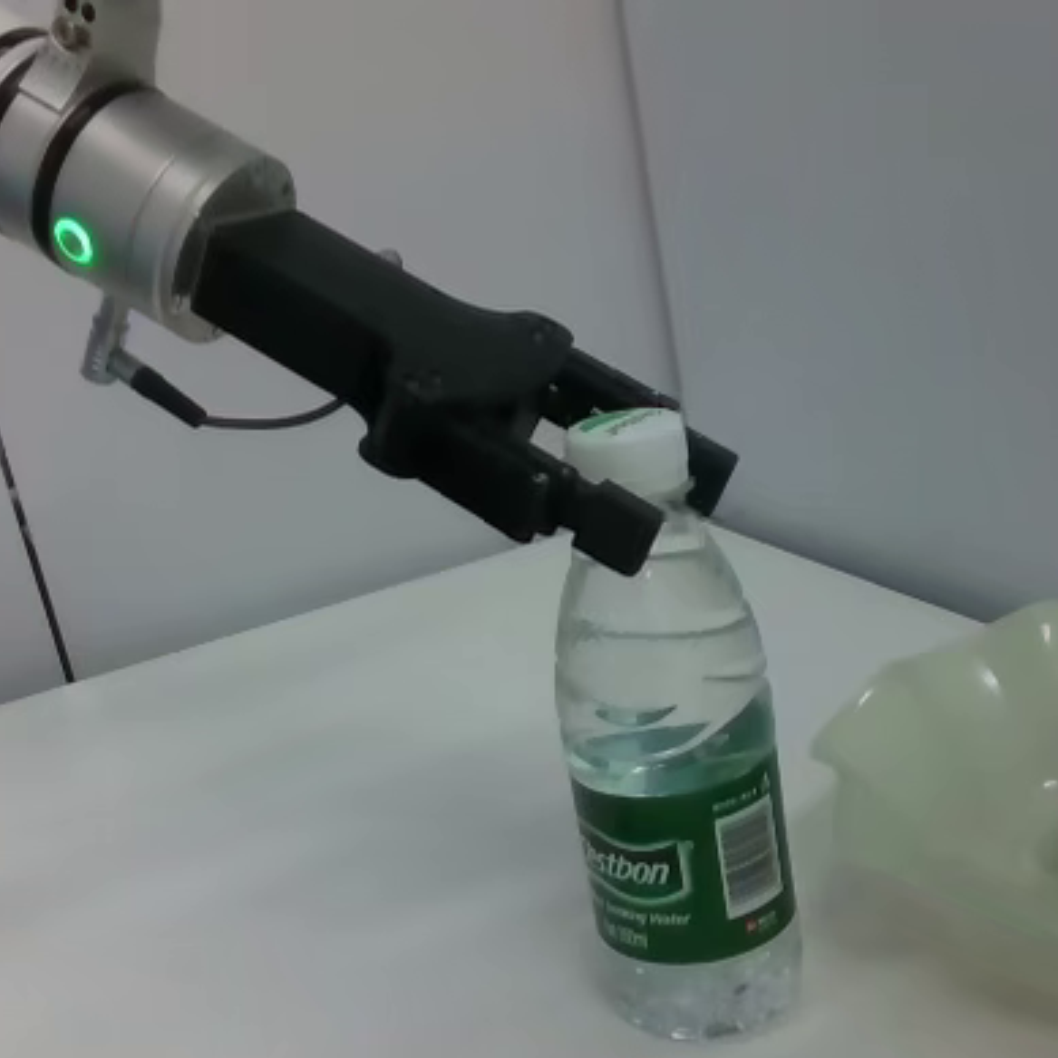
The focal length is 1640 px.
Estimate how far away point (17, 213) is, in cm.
44.6
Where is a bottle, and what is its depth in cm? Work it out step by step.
Location: (664, 692)
Opposite edges: (625, 412), (709, 1037)
Size in pixels = √((709 - 625)² + (1037 - 412)²) = 631 px
Real size ≈ 18.0 cm
Distance = focal length × real size / size in pixels = 1640 × 18.0 / 631 = 46.8 cm
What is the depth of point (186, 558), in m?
0.895
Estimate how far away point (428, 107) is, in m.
0.866
